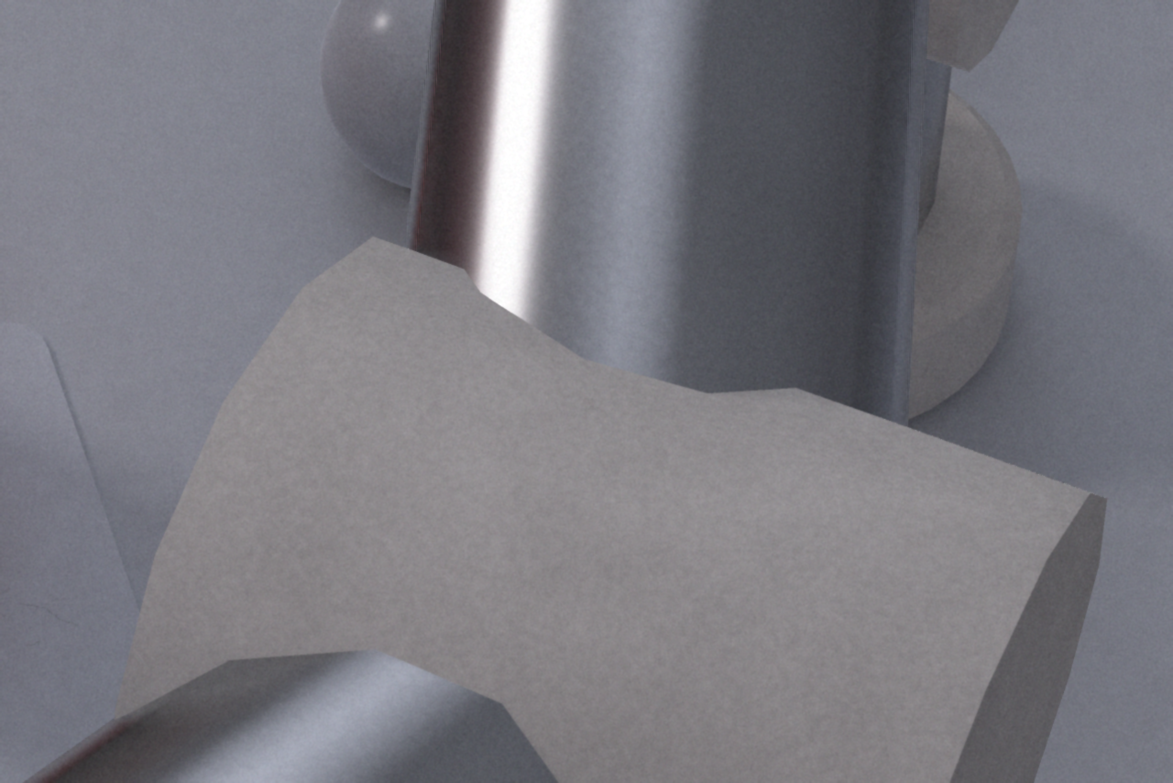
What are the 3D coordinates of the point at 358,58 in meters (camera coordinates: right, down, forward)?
(-0.051, -0.075, 0.742)

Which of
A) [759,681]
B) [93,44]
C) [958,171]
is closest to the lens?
[759,681]

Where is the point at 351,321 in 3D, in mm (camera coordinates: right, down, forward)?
(-23, -7, 325)

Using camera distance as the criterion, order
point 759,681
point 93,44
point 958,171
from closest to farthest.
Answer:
point 759,681 → point 958,171 → point 93,44

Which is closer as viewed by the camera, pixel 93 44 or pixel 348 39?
pixel 348 39

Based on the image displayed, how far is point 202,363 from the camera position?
745 millimetres

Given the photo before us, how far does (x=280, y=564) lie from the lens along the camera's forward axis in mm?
313

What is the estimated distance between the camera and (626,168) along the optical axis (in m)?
0.335

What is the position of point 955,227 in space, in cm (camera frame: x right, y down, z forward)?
(8.1, -3.6, 72.5)

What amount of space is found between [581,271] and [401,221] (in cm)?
44.5

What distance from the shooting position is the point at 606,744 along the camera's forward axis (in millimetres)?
303

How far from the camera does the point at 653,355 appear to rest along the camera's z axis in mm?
326

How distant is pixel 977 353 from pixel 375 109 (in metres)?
0.145

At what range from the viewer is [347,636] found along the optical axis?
0.310m

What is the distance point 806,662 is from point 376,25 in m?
0.457

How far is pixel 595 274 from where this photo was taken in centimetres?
33.0

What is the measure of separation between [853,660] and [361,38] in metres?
0.459

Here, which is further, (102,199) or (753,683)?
(102,199)

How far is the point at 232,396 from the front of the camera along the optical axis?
319 mm

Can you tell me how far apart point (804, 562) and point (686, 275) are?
1.46 inches

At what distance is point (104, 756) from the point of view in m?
0.307

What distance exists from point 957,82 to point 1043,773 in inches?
7.76
